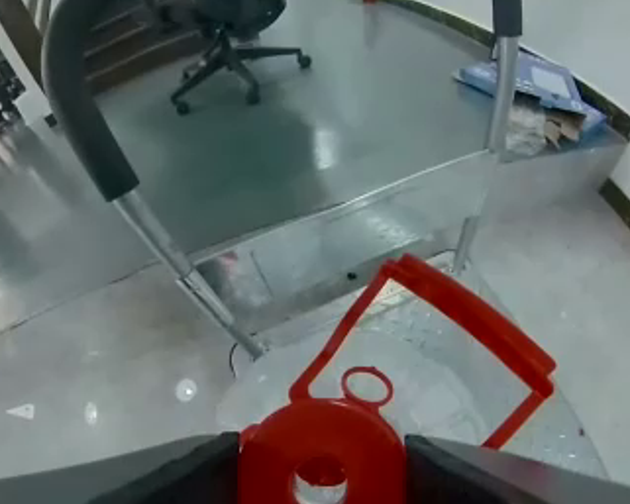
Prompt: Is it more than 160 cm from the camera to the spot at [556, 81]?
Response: nope

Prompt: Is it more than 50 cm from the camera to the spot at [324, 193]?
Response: yep

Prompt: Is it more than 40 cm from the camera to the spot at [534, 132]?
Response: yep

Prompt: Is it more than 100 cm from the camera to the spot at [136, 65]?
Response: yep

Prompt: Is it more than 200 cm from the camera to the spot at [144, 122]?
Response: nope

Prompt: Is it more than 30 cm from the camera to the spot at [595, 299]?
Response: yep

